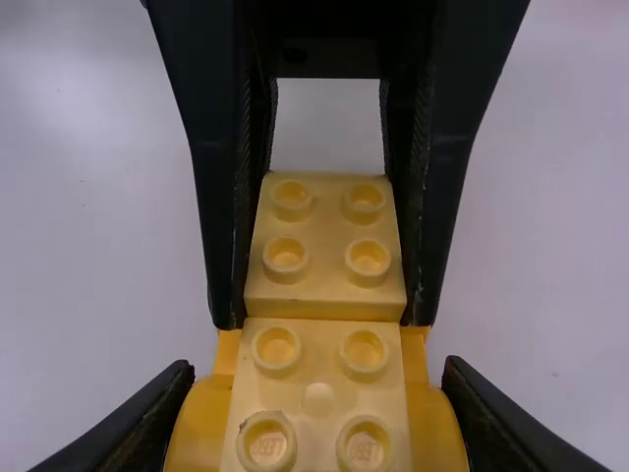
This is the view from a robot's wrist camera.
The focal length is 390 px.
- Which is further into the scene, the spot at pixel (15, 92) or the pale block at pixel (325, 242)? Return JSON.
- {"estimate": "spot at pixel (15, 92)"}
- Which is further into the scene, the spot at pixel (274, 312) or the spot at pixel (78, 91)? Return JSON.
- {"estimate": "spot at pixel (78, 91)"}
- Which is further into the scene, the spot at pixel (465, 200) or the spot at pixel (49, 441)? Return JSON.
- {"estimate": "spot at pixel (465, 200)"}
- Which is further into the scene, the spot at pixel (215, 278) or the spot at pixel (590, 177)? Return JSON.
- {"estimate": "spot at pixel (590, 177)"}
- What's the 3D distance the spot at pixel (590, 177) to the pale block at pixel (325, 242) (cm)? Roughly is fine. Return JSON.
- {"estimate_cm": 15}
